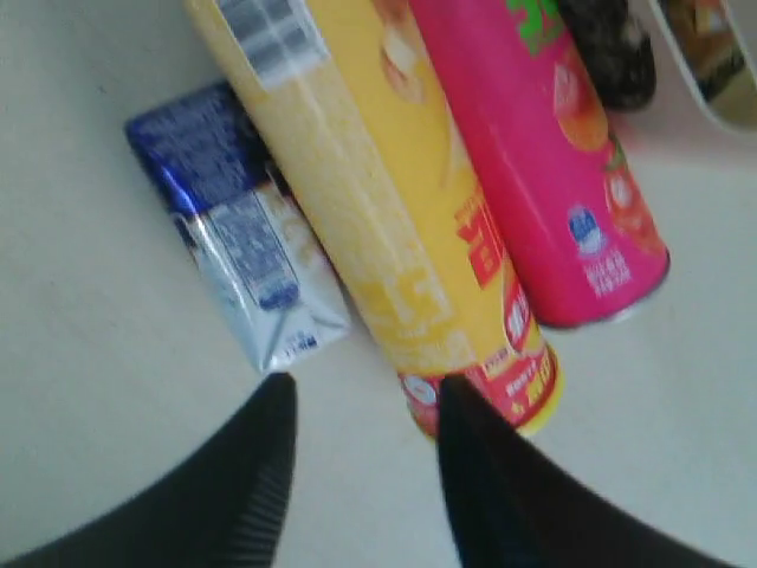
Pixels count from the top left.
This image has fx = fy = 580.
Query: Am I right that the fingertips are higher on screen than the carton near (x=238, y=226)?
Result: No.
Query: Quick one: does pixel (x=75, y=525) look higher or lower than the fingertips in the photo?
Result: Pixel (x=75, y=525) is lower in the photo.
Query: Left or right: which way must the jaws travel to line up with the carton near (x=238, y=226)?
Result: My answer: left.
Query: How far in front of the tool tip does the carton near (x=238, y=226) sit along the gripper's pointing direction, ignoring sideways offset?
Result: Estimated 10.5 centimetres.
